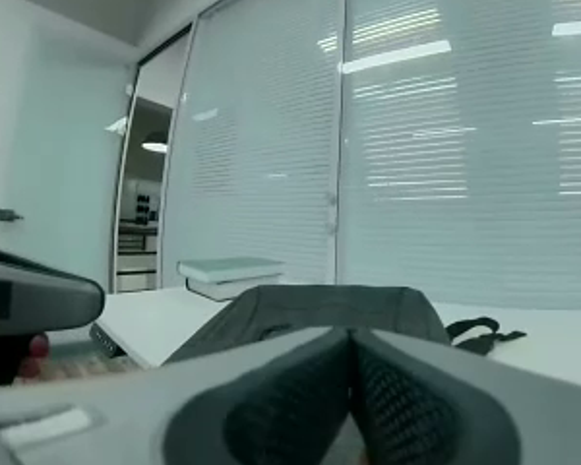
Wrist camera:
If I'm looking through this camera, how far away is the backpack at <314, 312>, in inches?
Approximately 17.8 inches.
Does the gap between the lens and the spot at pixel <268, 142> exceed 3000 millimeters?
Nope.
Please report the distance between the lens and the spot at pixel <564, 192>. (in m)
Approximately 0.510 meters.
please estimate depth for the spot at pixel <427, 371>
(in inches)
Approximately 2.9 inches.
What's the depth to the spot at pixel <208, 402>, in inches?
Approximately 2.5 inches.
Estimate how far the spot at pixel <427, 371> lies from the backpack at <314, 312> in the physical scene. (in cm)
Approximately 38.7 centimeters.
